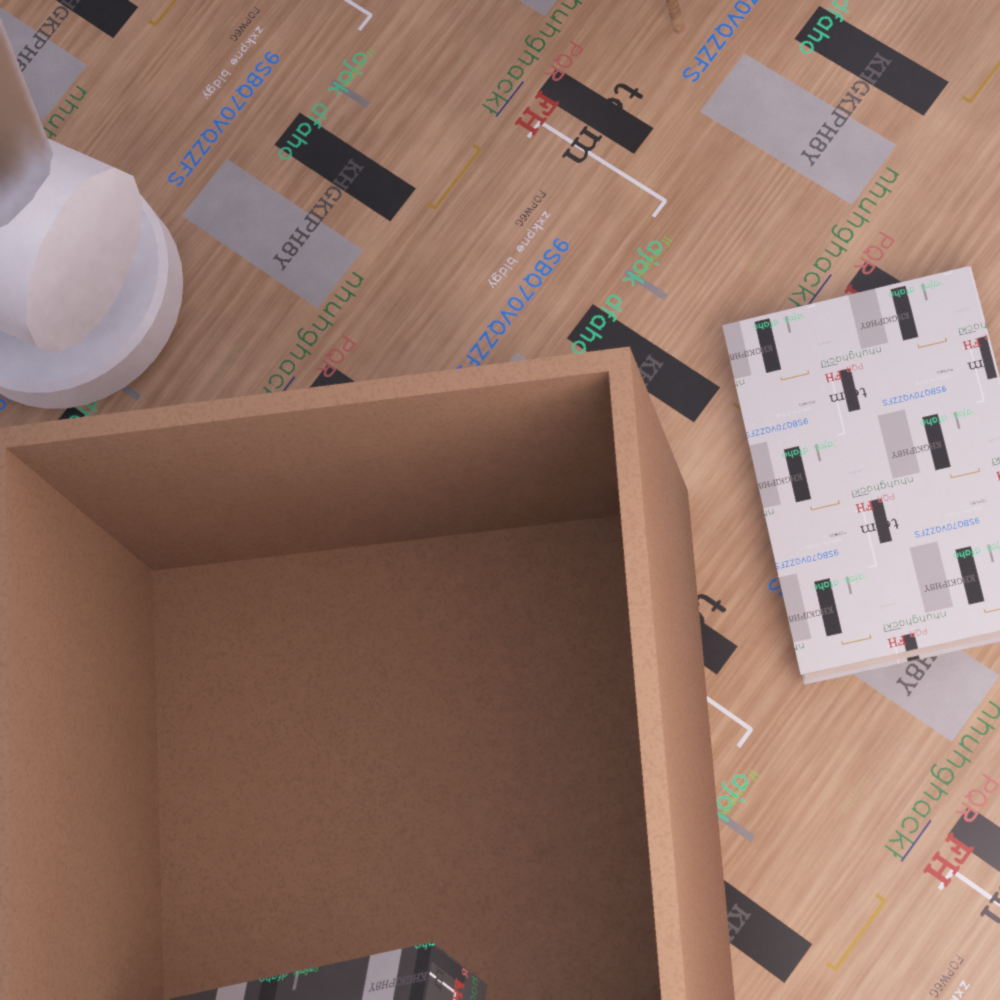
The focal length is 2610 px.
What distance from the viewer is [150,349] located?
4.671 feet

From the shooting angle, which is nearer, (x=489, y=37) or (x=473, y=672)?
(x=473, y=672)

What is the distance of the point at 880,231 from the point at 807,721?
0.266 metres

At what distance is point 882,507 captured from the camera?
1.314 meters

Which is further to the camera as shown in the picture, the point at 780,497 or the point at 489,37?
the point at 489,37

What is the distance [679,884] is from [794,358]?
35.2 centimetres

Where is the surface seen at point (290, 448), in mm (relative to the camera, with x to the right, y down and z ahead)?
(-98, -24, 1223)

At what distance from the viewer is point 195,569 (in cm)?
139.5

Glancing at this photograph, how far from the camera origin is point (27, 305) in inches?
51.36

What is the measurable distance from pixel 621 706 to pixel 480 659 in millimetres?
78

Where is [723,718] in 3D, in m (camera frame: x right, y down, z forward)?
(0.113, 0.111, 1.322)

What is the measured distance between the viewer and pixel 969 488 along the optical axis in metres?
1.309

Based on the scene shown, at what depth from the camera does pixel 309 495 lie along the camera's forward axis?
1293 millimetres

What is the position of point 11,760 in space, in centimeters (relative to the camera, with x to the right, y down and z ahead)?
(-21.6, 11.5, 115.6)

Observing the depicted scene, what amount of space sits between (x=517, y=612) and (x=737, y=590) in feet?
0.375

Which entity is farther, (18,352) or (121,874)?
(18,352)

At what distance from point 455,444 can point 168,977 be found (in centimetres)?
32.4

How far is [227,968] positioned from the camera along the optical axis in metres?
1.330

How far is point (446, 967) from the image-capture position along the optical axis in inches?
44.78

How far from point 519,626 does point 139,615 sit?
0.654ft

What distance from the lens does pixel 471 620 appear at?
135.9cm
